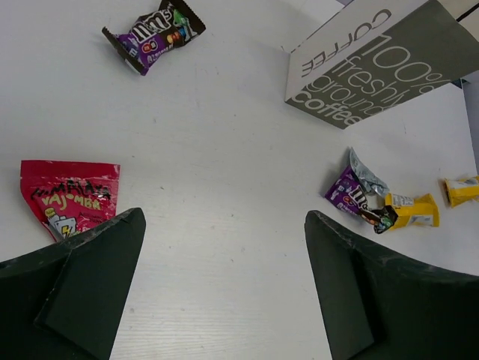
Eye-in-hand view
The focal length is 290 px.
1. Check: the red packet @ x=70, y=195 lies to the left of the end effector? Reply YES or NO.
YES.
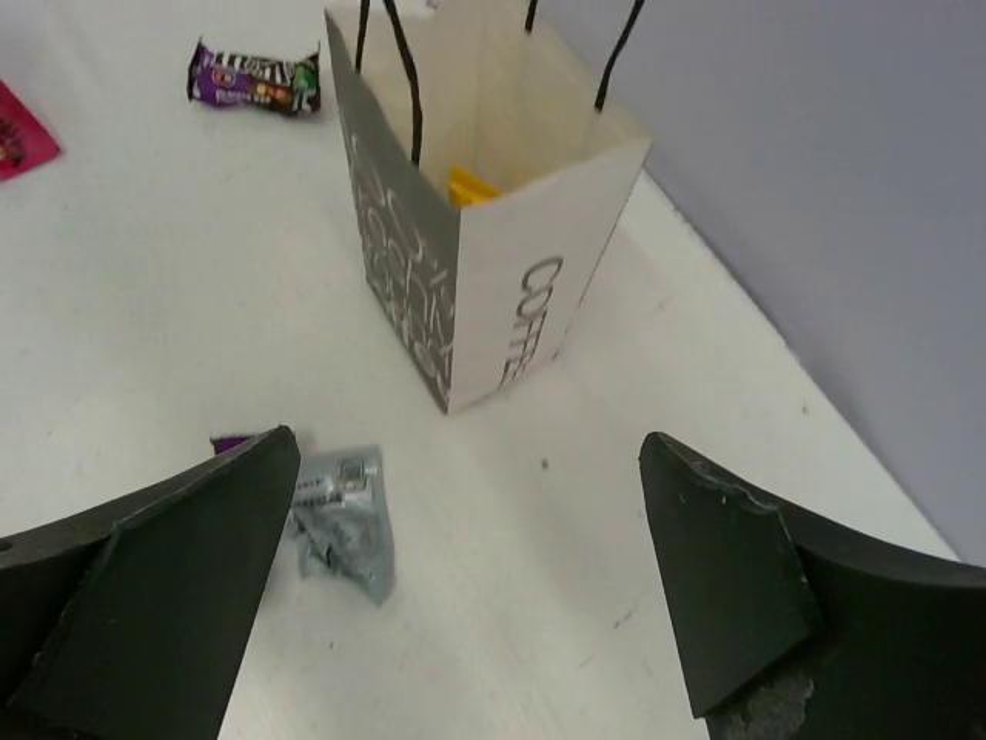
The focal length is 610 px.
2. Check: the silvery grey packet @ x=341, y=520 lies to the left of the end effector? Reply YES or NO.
YES.
